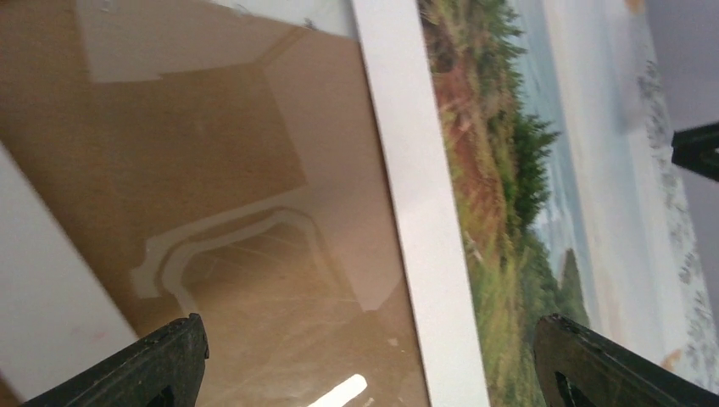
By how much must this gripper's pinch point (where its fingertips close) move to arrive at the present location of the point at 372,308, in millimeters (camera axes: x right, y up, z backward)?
(3, -9, -55)

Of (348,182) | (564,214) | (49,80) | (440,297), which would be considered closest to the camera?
(49,80)

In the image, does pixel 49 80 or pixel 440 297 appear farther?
pixel 440 297

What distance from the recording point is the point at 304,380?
13.1 cm

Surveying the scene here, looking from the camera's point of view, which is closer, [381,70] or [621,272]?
[381,70]

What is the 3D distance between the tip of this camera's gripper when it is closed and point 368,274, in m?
0.055

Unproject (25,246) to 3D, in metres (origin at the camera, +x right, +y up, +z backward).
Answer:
(-0.085, -0.011, -0.092)

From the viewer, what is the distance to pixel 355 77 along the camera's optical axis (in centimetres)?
15.3

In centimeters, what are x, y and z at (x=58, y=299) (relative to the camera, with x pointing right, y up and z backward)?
(-7.9, -2.5, -9.5)

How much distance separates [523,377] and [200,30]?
22.6 centimetres

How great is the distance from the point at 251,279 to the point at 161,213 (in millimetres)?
35

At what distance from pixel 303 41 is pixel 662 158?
371 millimetres

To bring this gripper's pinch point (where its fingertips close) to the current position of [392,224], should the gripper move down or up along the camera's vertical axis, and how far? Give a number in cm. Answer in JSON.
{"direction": "up", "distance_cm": 2.5}

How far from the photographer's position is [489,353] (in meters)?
0.188

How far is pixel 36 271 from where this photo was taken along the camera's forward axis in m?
0.093

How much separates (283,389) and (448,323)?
83 mm

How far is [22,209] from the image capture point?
0.092m

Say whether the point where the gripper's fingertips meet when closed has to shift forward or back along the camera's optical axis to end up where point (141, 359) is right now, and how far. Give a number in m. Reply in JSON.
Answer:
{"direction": "back", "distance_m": 0.025}

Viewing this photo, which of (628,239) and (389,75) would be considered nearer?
(389,75)

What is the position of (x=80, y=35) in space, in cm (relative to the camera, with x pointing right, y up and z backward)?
(-7.9, 4.7, -10.2)

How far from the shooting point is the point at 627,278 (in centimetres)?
28.5

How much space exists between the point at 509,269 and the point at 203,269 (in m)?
0.159

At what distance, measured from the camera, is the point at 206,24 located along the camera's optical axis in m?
0.121

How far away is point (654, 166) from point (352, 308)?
1.115ft

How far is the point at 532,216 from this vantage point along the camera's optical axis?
0.218 metres

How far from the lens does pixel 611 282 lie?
27.0cm

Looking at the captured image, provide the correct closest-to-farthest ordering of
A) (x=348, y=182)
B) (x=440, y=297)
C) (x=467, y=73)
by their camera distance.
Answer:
1. (x=348, y=182)
2. (x=440, y=297)
3. (x=467, y=73)
